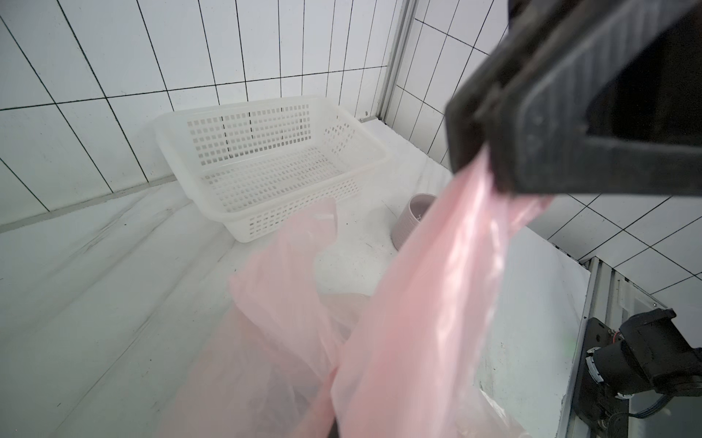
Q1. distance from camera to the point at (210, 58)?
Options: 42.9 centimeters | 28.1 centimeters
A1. 42.9 centimeters

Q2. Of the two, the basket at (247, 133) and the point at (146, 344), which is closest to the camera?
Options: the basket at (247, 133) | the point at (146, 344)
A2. the point at (146, 344)

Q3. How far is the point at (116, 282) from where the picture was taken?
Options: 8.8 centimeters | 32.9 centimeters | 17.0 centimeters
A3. 32.9 centimeters

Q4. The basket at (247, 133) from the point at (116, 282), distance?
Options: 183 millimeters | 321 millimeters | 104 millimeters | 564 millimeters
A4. 321 millimeters

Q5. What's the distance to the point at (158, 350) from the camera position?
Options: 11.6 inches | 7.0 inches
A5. 11.6 inches

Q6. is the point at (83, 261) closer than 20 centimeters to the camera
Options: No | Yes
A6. No

